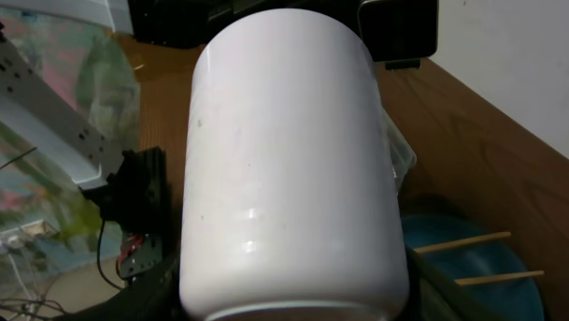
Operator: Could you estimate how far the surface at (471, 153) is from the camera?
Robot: 58.8 cm.
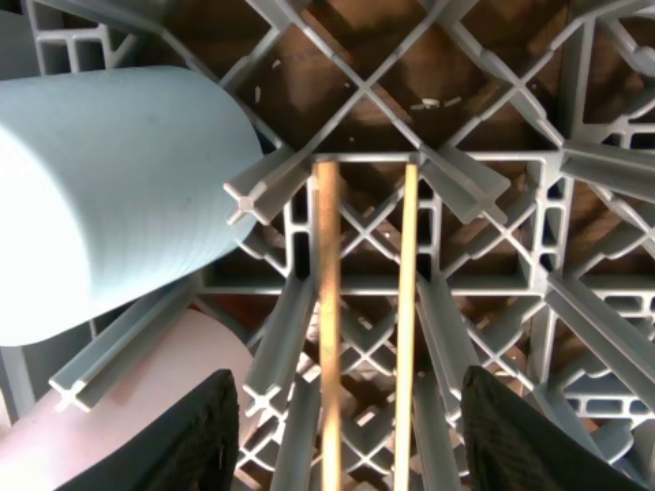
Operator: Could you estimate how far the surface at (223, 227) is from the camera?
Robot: 14.7 cm.
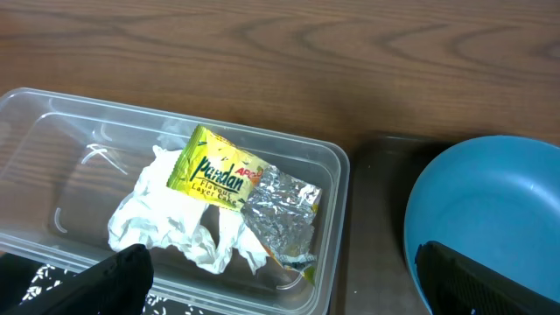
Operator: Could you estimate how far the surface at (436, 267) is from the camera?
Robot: 8.6 cm.
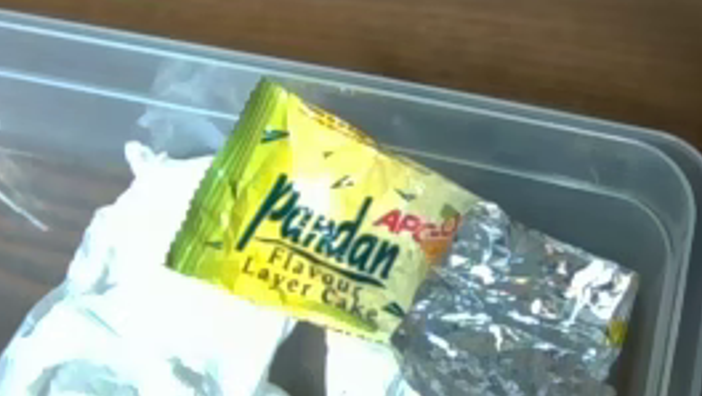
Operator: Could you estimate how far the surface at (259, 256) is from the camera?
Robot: 24.5 cm.
